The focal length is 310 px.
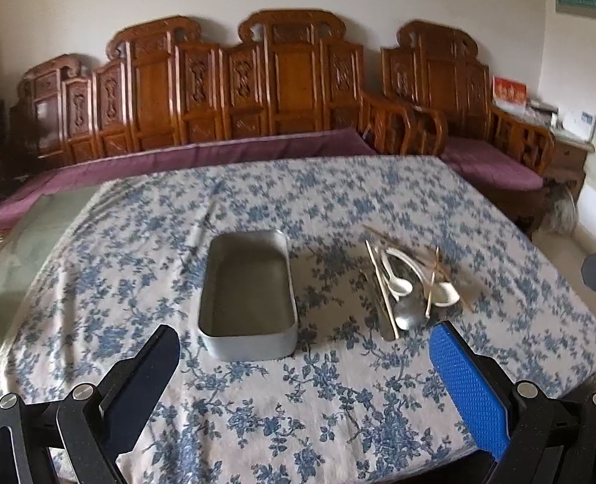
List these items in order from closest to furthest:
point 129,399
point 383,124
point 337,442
point 129,399 → point 337,442 → point 383,124

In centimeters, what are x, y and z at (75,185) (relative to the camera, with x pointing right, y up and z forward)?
(-98.9, 24.7, 109.3)

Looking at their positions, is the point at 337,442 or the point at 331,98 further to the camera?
the point at 331,98

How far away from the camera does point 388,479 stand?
9.78 inches

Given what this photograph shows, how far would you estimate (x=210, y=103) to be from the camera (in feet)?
4.380

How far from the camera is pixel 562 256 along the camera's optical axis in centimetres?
124.9

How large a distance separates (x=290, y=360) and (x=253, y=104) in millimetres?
1295

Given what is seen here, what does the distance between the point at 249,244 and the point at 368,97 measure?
3.587ft

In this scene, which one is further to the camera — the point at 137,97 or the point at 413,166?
the point at 137,97

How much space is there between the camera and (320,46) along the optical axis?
126.7 cm

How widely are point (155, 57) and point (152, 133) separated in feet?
1.288

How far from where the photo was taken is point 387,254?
53.1 cm

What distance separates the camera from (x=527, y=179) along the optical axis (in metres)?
1.045

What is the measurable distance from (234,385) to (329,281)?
0.717 ft

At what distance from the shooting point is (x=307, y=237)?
1.881 ft

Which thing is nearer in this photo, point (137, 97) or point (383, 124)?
point (383, 124)

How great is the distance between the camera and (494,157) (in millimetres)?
1220

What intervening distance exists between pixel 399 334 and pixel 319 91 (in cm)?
129.4

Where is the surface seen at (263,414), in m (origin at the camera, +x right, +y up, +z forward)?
(-0.039, -0.193, 0.306)

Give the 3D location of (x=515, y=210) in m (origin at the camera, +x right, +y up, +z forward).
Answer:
(0.955, 0.137, 1.112)

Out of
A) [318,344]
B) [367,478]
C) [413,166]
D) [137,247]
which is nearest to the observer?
[367,478]

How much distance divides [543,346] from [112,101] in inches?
72.34

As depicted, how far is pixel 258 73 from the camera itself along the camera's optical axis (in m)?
1.305
